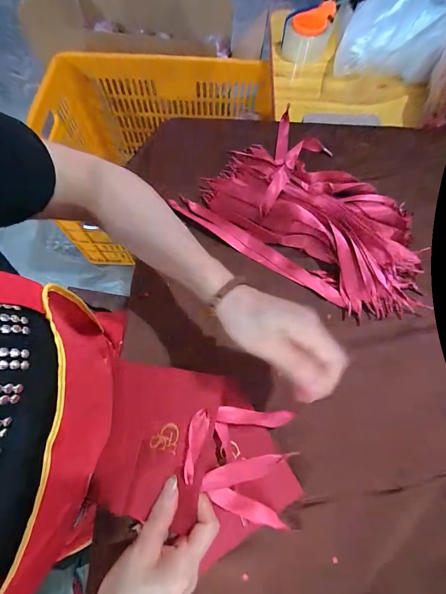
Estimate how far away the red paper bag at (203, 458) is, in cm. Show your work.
Edge pixels: (90, 489), (302, 489)
True span: about 21.9 cm
Span in pixels = 302 - 90 = 212 px
Focal length: about 270 px
Depth = focal length * true span / span in pixels = 270 * 21.9 / 212 = 27.9 cm
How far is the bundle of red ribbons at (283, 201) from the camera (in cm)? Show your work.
Edge pixels: (230, 151), (419, 309)
True span: about 37.3 cm
Span in pixels = sqrt((419 - 230)^2 + (309 - 151)^2) = 246 px
Depth = focal length * true span / span in pixels = 270 * 37.3 / 246 = 40.9 cm
